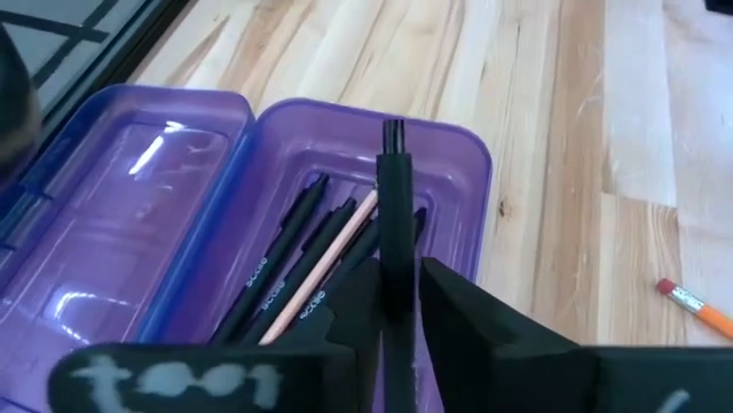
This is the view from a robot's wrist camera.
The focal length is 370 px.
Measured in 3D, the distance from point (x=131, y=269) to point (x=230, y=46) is one hundred ninety millimetres.
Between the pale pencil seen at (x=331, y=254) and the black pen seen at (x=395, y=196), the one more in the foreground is the black pen.
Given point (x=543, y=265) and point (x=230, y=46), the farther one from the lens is point (x=230, y=46).
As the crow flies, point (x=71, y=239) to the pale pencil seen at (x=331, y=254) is one hundred sixty-seven millimetres.
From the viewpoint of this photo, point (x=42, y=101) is two hundred seventy millimetres away.
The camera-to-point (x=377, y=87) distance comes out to two hundred seventy-three millimetres.
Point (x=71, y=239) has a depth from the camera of two hundred twenty-nine millimetres.
